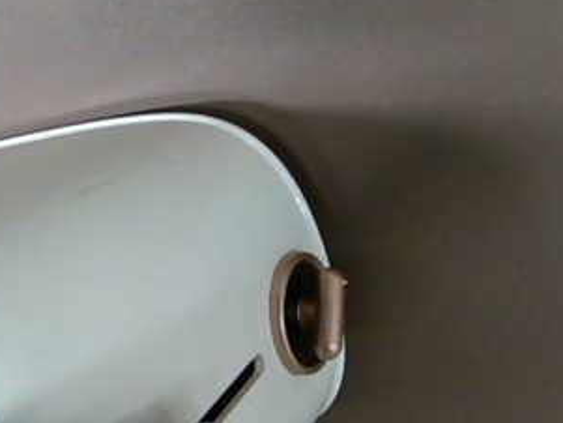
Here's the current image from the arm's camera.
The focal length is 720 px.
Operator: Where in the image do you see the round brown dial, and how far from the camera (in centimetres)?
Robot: column 307, row 313, 23.2cm
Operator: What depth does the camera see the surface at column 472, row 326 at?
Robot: 25.8cm.
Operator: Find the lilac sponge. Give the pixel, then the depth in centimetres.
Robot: Not found.
